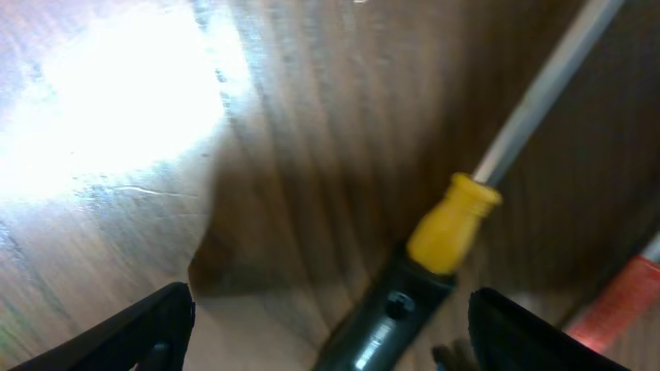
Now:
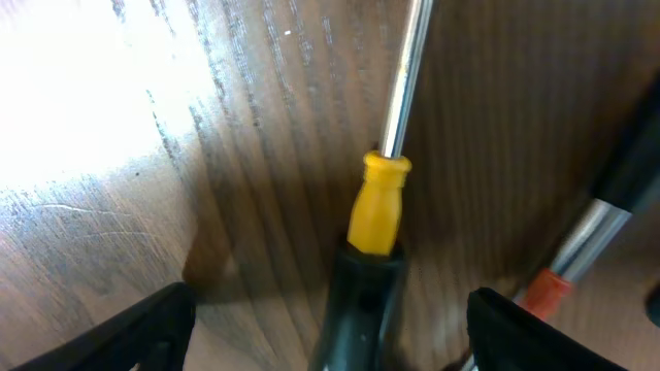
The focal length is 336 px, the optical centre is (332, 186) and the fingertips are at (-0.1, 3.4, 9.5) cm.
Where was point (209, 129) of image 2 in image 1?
[277, 107]
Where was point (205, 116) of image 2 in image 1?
[273, 93]
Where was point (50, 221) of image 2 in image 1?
[124, 203]
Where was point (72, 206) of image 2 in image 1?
[145, 189]
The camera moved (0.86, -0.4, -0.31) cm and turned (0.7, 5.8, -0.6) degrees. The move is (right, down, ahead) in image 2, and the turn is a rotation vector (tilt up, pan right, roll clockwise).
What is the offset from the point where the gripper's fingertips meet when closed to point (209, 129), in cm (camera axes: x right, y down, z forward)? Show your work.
In image 1: (277, 107)
Lens distortion: small
Corrected for the turn = (277, 107) rotated by (-0.7, -5.8, 0.6) degrees = (242, 109)
Disparity in x = 242 − 209 = 33 px
Pixels from centre = 242 − 332 = -90 px
Depth = (focal length × move right − pixels from centre × move ahead) / disparity = (336 × 0.86 − (-90) × (-0.31)) / 33 = (288.96 − 27.9) / 33 = 261.06 / 33 = 7.9 cm
Right of the camera = (x − centre x) × depth / focal length = (209 − 332) × 7.9 / 336 = -2.9 cm
Down from the camera = (y − centre y) × depth / focal length = (129 − 186) × 7.9 / 336 = -1.3 cm
From the fingertips = (right, down, depth) − fingertips = (-2.9, -1.3, 7.9) − (-0.1, 3.4, 9.5) = (-2.8, -4.7, -1.6) cm
Between the fingers? no
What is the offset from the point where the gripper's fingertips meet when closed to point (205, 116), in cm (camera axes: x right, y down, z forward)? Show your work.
In image 1: (273, 93)
Lens distortion: small
Corrected for the turn = (273, 93) rotated by (-0.7, -5.8, 0.6) degrees = (238, 95)
Disparity in x = 238 − 205 = 33 px
Pixels from centre = 238 − 332 = -94 px
Depth = (focal length × move right − pixels from centre × move ahead) / disparity = (336 × 0.86 − (-94) × (-0.31)) / 33 = (288.96 − 29.14) / 33 = 259.82 / 33 = 7.9 cm
Right of the camera = (x − centre x) × depth / focal length = (205 − 332) × 7.9 / 336 = -3.0 cm
Down from the camera = (y − centre y) × depth / focal length = (116 − 186) × 7.9 / 336 = -1.6 cm
From the fingertips = (right, down, depth) − fingertips = (-3.0, -1.6, 7.9) − (-0.1, 3.4, 9.5) = (-2.9, -5.0, -1.6) cm
Between the fingers? no
